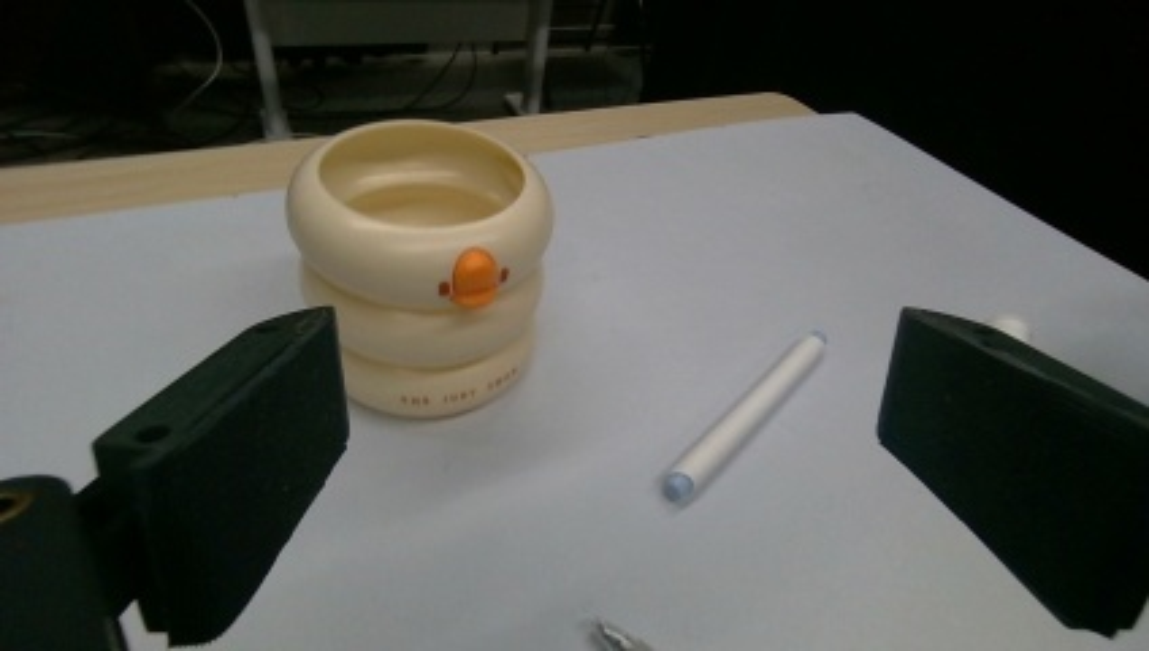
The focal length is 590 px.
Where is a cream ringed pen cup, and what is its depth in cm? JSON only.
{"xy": [418, 267], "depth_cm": 20.2}
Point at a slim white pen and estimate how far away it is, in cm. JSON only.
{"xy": [743, 416], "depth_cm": 28.4}
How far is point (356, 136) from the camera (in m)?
0.241
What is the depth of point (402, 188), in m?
0.262
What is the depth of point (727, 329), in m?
0.339
